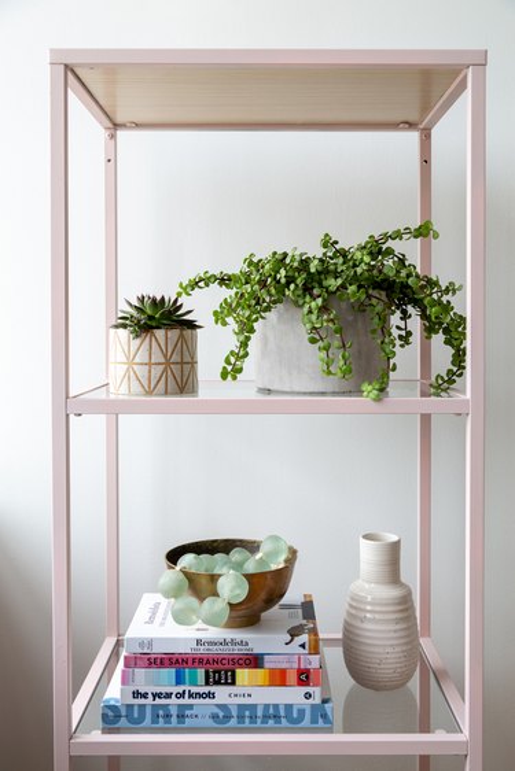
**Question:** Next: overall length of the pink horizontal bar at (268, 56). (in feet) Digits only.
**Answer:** 1.7

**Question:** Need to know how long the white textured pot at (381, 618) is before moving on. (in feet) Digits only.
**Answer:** 0.7

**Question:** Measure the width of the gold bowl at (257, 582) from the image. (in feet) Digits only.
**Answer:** 0.5

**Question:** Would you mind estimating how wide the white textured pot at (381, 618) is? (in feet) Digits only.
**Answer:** 0.3

